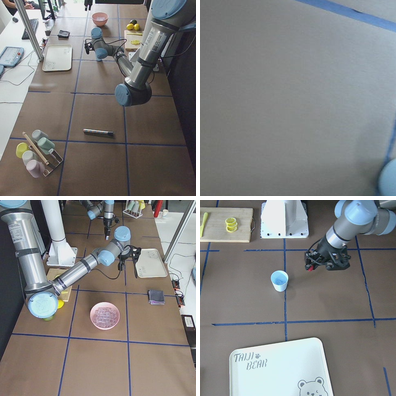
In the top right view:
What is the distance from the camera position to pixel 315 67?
30.9 centimetres

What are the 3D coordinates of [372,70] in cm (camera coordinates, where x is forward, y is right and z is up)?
(34.0, 8.5, 3.1)

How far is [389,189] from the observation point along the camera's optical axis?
0.346 m

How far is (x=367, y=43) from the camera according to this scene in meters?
0.333

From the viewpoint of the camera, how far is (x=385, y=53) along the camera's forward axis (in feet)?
1.133

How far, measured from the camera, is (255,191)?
29.5cm

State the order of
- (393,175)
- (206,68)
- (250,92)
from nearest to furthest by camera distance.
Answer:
(206,68)
(250,92)
(393,175)

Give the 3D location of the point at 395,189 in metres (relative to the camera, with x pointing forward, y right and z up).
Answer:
(0.335, 0.110, -0.104)

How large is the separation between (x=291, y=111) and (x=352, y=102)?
77 millimetres

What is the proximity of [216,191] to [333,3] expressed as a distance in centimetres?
22.7

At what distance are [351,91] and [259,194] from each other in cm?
15.2

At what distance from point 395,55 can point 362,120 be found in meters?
0.085

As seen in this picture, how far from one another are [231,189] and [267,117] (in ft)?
0.265

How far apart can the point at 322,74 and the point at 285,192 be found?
13.4cm

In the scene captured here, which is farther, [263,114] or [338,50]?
[338,50]

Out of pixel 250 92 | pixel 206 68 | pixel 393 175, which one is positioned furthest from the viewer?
pixel 393 175

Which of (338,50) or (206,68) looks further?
(338,50)

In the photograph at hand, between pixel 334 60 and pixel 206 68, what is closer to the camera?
pixel 206 68

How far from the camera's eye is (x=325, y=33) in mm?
309

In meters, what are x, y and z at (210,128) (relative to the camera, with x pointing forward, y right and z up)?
(0.268, -0.084, -0.029)

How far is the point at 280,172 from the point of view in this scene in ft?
1.001

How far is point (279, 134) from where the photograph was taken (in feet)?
0.983

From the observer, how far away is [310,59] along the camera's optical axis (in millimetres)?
305
